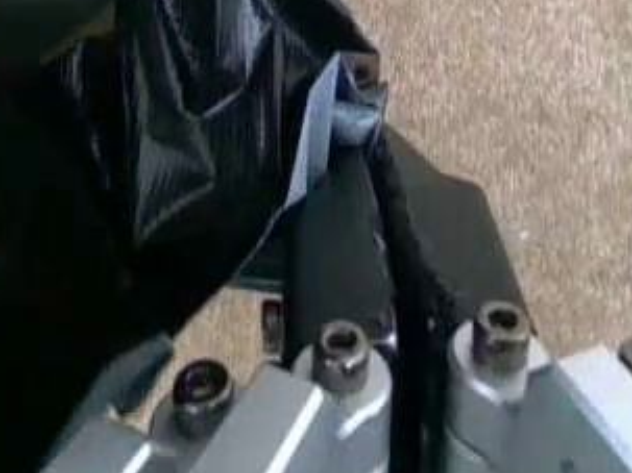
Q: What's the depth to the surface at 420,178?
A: around 4.8 inches
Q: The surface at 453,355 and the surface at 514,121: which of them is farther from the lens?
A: the surface at 514,121
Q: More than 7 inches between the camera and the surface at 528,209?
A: yes
